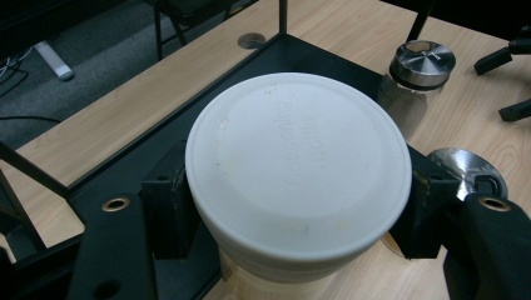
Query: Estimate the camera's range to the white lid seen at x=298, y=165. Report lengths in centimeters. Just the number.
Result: 7.8
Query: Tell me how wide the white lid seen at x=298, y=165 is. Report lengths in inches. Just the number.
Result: 2.5
